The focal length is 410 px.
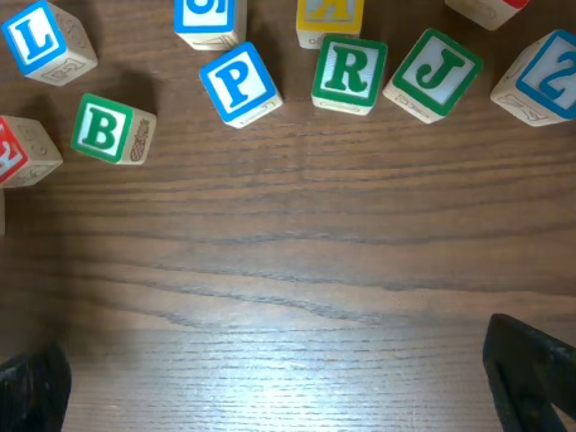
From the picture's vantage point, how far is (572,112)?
0.601 ft

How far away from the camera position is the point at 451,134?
0.716 feet

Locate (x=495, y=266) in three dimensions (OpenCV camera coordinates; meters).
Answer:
(0.110, 0.027, 0.224)

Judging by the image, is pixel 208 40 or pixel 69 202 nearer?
pixel 208 40

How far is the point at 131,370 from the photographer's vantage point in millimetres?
253

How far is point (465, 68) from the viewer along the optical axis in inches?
7.27

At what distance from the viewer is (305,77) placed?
0.222 metres

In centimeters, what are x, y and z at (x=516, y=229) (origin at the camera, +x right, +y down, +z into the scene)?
(11.9, 0.7, 22.1)

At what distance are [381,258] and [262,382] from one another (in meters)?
0.102

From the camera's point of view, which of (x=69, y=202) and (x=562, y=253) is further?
(x=69, y=202)

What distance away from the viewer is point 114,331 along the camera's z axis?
9.89 inches

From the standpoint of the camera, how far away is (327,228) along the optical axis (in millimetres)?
230

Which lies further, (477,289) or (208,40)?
(477,289)

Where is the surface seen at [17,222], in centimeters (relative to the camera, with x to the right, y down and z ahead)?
(-17.3, 0.4, 24.9)

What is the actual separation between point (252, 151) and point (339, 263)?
8.0 centimetres

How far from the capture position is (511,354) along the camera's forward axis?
8.7cm

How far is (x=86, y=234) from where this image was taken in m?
0.245

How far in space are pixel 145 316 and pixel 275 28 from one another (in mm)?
185

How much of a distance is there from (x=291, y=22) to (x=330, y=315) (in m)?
0.164

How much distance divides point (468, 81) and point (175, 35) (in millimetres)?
154

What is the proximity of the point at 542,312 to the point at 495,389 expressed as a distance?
159mm
